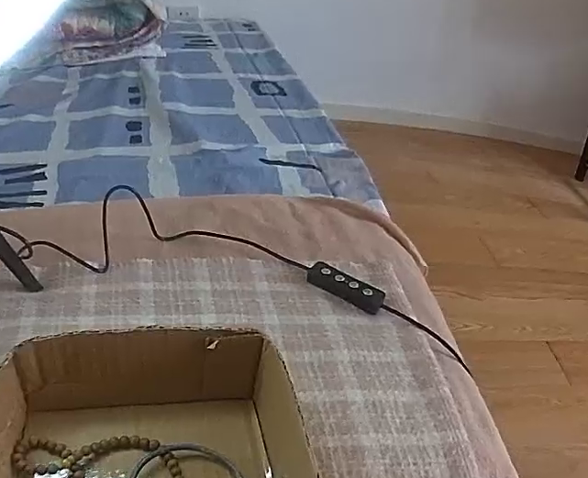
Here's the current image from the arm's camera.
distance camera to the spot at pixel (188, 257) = 50.6 cm
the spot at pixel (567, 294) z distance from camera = 117.9 cm
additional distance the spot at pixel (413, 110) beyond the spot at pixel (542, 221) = 35.9 cm
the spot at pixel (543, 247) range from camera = 133.7 cm
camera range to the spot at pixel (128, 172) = 66.4 cm
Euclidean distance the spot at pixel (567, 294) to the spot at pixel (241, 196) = 90.3 cm
